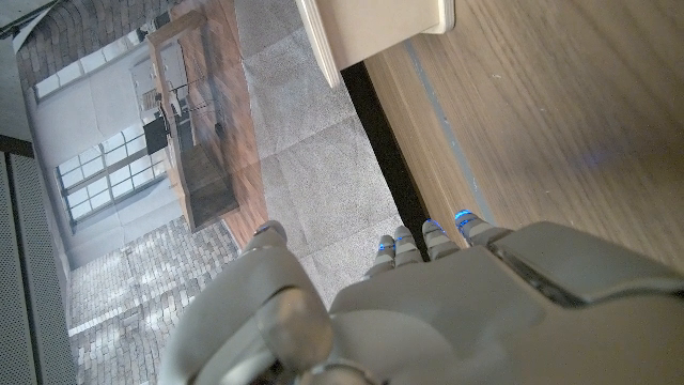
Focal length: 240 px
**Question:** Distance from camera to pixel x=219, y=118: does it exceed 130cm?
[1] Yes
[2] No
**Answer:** [2] No

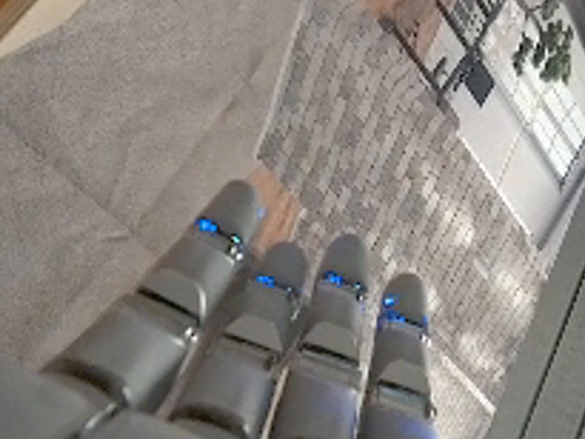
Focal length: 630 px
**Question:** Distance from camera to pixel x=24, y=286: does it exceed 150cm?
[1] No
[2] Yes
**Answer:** [1] No

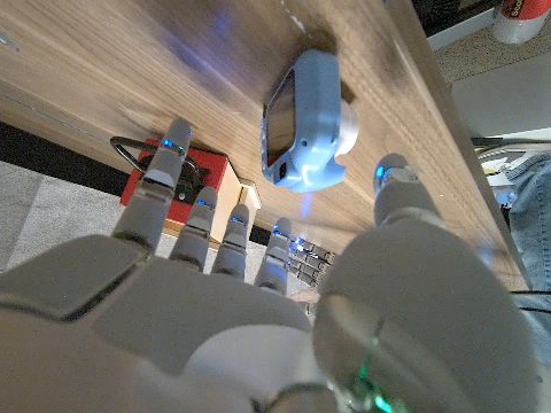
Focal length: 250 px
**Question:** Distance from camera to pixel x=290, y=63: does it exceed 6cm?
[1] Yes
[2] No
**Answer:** [1] Yes

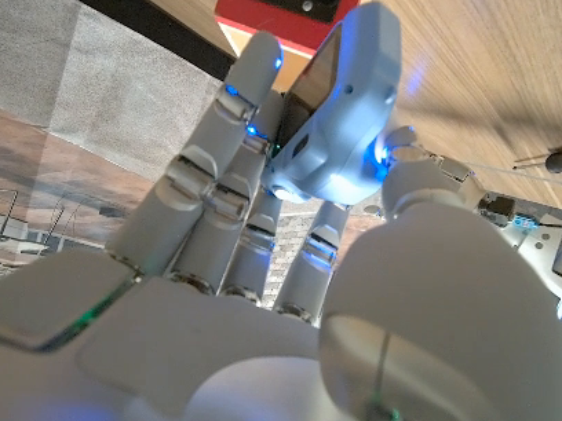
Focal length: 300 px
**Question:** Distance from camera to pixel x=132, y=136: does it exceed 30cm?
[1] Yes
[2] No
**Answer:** [1] Yes

